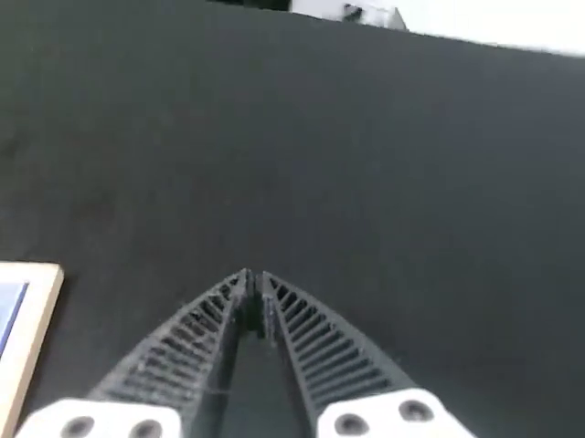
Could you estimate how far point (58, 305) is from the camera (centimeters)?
about 18.3 centimetres
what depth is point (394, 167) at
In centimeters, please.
about 26.5 centimetres
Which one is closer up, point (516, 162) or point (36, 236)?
point (36, 236)
